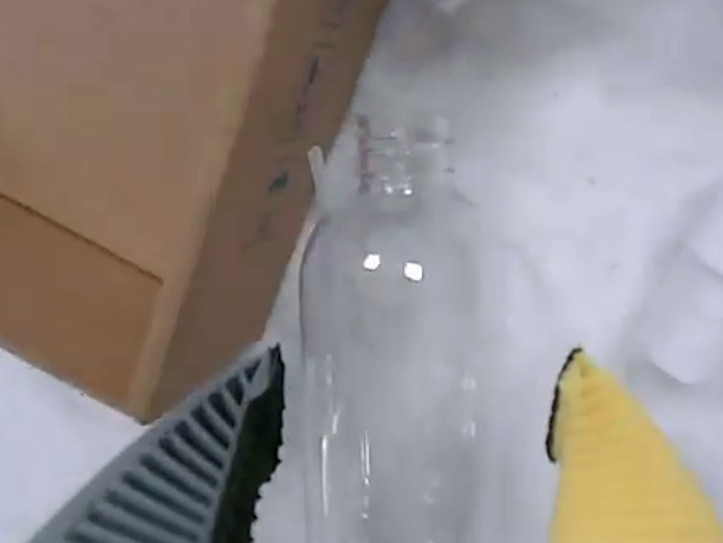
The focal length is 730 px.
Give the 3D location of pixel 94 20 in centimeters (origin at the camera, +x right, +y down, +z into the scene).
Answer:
(-7.0, -6.5, 18.8)

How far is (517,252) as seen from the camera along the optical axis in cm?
16.8

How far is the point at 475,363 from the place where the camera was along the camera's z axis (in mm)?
176

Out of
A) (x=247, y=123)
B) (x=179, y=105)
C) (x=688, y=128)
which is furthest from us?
(x=179, y=105)

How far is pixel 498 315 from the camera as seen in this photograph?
0.172 meters

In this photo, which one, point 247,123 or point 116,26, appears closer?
point 247,123

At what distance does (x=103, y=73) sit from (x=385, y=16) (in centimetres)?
7.7

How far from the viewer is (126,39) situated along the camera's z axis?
0.186 metres

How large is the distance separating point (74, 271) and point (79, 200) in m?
0.027

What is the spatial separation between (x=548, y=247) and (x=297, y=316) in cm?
6.6

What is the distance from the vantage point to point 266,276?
17.4cm

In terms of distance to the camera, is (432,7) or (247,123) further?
(432,7)

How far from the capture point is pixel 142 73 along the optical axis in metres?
0.187

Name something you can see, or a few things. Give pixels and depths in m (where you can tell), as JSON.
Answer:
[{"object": "uncapped clear bottle", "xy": [388, 266]}, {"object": "cardboard box", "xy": [237, 200], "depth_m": 0.138}]

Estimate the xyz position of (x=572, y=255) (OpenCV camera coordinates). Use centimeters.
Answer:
(4.7, -0.4, 16.4)

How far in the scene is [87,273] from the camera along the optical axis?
18.3 cm

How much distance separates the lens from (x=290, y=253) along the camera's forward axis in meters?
0.183

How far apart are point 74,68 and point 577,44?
0.420ft
